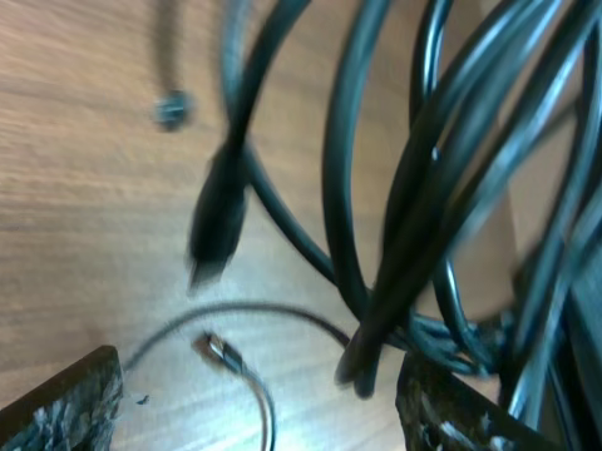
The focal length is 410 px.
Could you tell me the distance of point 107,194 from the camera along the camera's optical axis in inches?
8.56

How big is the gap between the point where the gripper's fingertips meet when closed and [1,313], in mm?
151

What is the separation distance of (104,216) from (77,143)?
42 mm

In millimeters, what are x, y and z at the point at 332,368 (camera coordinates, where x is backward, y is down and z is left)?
(-339, 119, -26)

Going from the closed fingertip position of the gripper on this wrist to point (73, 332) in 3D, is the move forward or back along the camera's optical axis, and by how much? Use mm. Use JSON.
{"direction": "forward", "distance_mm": 101}

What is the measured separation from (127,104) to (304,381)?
23.3 cm

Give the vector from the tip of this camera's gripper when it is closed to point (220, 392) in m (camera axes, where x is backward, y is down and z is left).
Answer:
(-0.161, 0.073, 0.042)

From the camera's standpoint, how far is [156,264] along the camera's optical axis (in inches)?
9.22

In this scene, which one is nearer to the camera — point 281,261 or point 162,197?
point 162,197

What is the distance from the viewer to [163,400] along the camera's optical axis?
0.227 metres

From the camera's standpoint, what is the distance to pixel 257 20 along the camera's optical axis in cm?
32.6

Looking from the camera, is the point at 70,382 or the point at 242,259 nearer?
the point at 70,382

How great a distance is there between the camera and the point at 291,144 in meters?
0.336

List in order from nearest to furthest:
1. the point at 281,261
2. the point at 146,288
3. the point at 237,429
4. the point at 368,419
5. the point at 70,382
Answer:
the point at 70,382 < the point at 146,288 < the point at 237,429 < the point at 281,261 < the point at 368,419

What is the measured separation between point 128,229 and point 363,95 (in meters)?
0.294

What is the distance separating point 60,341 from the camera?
0.627 feet

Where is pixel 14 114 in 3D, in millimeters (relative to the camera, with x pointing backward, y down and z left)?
(-188, -55, 142)

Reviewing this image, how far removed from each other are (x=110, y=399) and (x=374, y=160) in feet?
1.229

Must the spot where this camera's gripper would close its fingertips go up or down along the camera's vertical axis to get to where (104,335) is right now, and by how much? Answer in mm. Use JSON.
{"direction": "down", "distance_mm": 24}

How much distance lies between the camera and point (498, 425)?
0.210 feet

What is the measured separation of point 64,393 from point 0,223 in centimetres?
15.4

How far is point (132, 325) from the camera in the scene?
0.219m

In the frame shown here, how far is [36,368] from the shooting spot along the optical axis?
182 mm

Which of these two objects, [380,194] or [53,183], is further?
[380,194]

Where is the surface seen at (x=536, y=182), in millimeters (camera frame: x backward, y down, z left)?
(-710, -72, -389)

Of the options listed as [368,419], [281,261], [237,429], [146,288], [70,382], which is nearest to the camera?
[70,382]

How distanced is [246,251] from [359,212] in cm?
14.7
